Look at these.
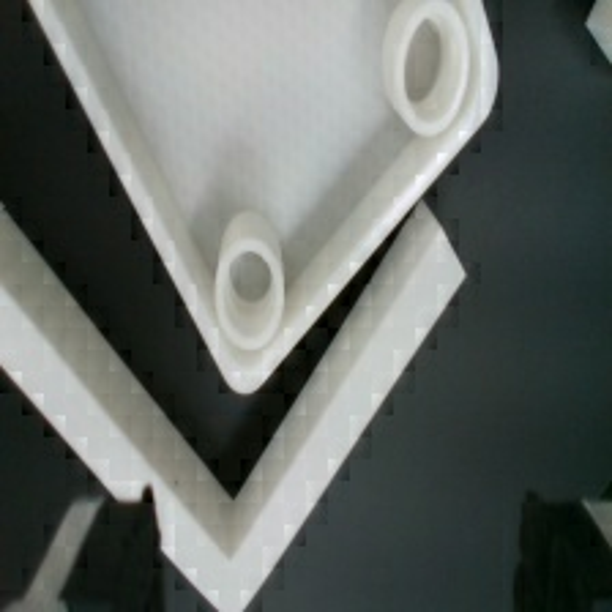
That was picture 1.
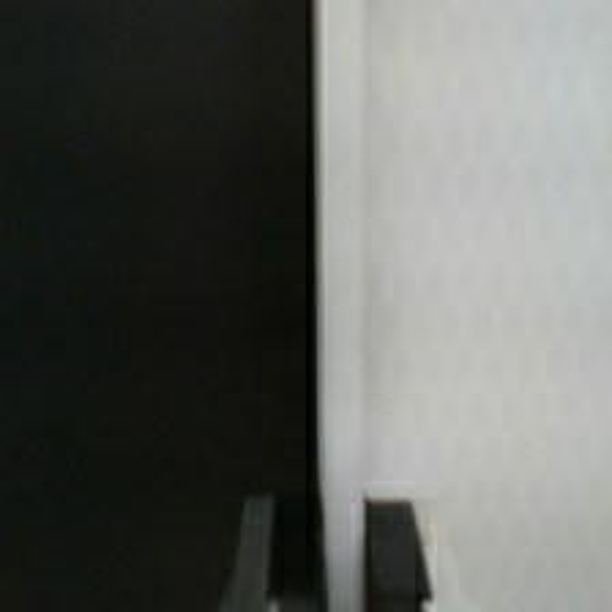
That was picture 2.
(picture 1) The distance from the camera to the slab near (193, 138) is 21.0 centimetres.
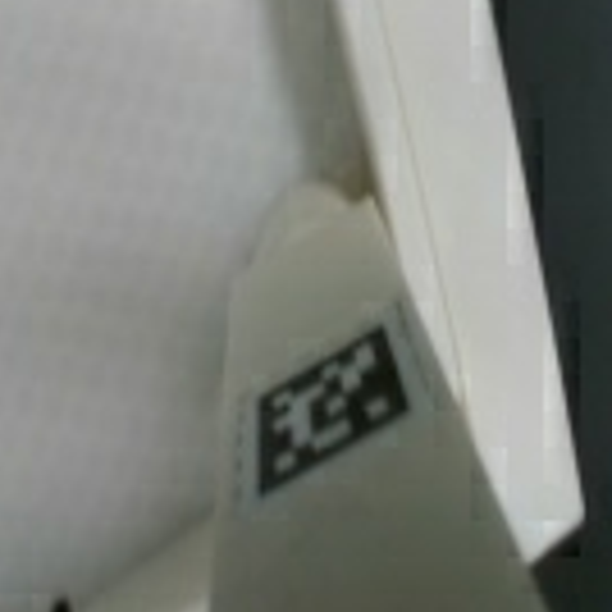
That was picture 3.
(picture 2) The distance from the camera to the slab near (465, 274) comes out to 10.1 centimetres.
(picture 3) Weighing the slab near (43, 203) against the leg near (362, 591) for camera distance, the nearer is the leg.
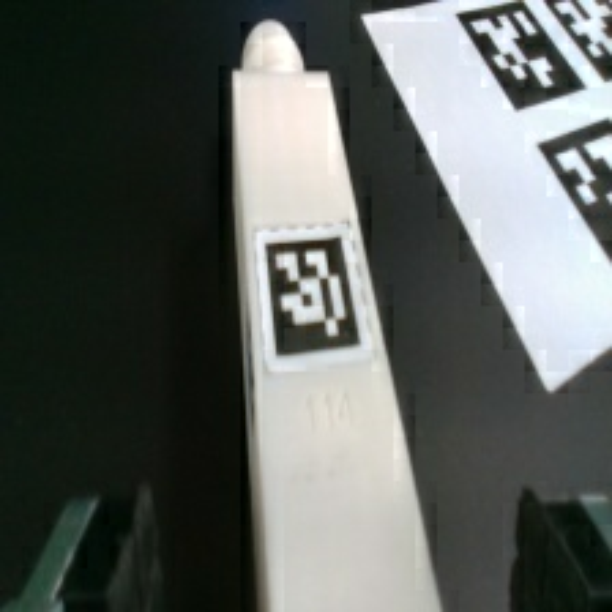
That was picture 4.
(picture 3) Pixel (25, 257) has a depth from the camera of 17.2 centimetres.
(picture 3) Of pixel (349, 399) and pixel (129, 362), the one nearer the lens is pixel (349, 399).
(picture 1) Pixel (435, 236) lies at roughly 21.0 centimetres from the camera.
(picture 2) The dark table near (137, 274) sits 9.8 centimetres from the camera.
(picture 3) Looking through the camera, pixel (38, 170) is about 16.9 centimetres away.
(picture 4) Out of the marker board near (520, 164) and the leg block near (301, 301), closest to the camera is the leg block.
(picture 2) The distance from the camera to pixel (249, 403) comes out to 10.3 centimetres.
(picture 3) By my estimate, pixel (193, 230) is 17.3 centimetres from the camera.
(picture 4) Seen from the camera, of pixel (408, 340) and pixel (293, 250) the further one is pixel (408, 340).
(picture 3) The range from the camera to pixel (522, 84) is 17.7 centimetres.
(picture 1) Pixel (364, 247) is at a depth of 20.5 centimetres.
